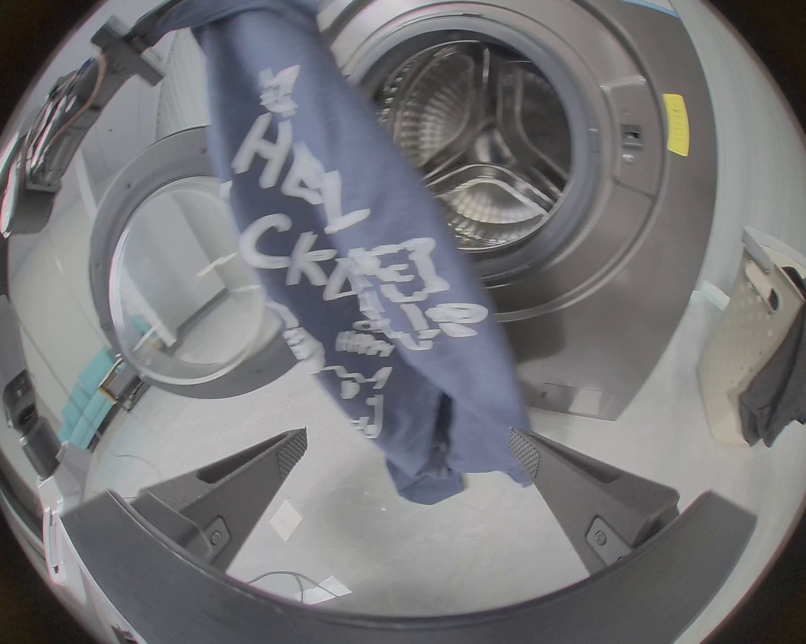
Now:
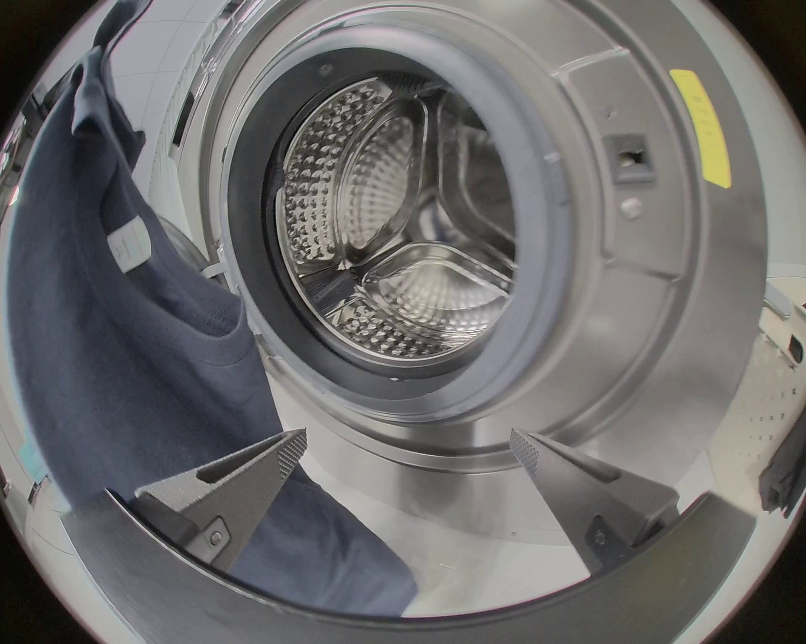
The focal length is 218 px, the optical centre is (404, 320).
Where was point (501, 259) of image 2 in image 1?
[542, 180]
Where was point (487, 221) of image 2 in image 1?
[535, 150]
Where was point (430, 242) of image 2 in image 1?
[485, 163]
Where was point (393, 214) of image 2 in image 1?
[452, 138]
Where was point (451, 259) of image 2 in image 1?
[501, 178]
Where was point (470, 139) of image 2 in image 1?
[525, 82]
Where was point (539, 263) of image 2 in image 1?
[582, 178]
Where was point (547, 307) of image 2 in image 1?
[584, 201]
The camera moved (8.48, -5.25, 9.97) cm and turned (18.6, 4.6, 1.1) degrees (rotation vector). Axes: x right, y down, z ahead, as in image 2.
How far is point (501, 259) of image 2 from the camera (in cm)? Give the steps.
In image 1: (542, 180)
Lens distortion: too large to triangulate
Estimated depth ≈ 35.2 cm
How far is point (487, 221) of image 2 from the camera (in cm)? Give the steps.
In image 1: (535, 150)
Lens distortion: too large to triangulate
Estimated depth ≈ 32.8 cm
